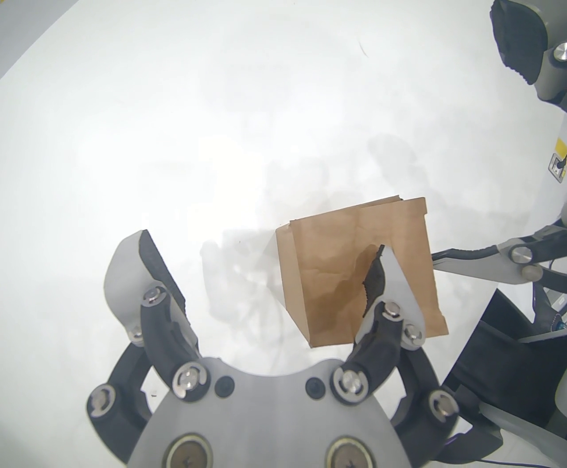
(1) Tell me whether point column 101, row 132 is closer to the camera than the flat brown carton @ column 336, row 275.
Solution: No
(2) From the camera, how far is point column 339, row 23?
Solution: 0.233 m
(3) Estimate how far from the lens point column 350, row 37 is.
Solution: 0.233 m
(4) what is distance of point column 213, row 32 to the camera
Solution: 0.214 m
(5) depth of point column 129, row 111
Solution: 0.201 m
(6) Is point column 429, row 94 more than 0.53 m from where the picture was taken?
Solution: No
